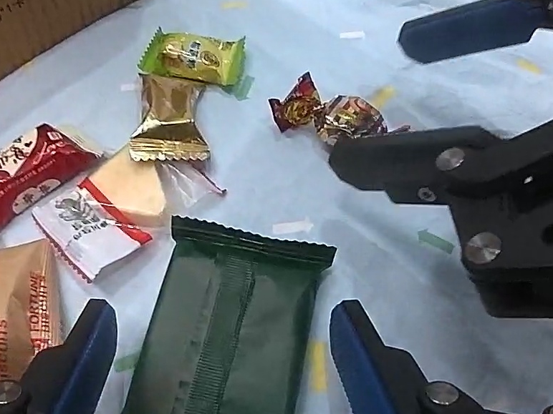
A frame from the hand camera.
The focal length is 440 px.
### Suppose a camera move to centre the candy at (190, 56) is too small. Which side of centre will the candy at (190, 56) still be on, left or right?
Left.

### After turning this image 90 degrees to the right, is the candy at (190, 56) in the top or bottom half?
Top.

